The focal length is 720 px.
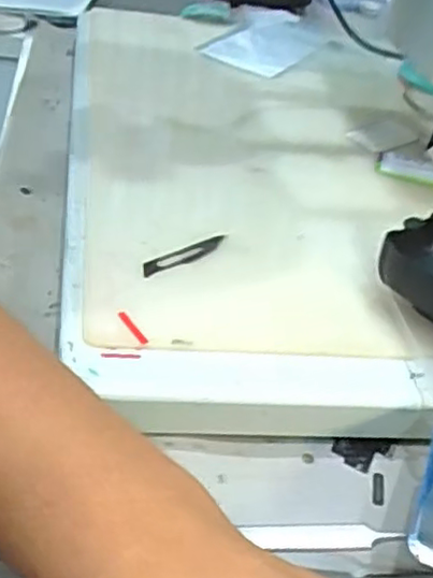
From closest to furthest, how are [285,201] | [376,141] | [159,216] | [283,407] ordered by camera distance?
[283,407] < [159,216] < [285,201] < [376,141]

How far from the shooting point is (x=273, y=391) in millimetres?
254

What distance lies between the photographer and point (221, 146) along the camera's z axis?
38.2cm

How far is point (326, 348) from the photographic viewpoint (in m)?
0.27

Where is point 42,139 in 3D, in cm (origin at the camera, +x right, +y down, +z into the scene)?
(-10.1, -8.6, 41.8)

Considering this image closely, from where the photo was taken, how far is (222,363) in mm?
258

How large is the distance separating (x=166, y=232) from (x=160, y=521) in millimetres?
171

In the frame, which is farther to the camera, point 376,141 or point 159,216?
point 376,141

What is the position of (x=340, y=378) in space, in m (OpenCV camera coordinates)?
(0.045, 0.033, 0.263)

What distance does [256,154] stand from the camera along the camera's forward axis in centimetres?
38.2

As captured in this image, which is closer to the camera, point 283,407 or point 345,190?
point 283,407

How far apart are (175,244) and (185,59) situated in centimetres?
23.9

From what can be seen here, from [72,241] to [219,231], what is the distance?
64 millimetres

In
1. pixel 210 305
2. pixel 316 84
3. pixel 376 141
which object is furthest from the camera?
pixel 316 84

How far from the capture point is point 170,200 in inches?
13.03

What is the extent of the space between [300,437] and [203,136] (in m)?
0.19

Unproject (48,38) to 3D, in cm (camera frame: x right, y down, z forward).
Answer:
(-12.3, -18.3, 53.7)

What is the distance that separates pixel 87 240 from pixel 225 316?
6.9 cm

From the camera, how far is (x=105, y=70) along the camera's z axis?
0.49 m

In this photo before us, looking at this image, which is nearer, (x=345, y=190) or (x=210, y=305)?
(x=210, y=305)

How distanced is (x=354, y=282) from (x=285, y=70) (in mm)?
220

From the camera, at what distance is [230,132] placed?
39.9 cm

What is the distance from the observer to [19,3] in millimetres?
565
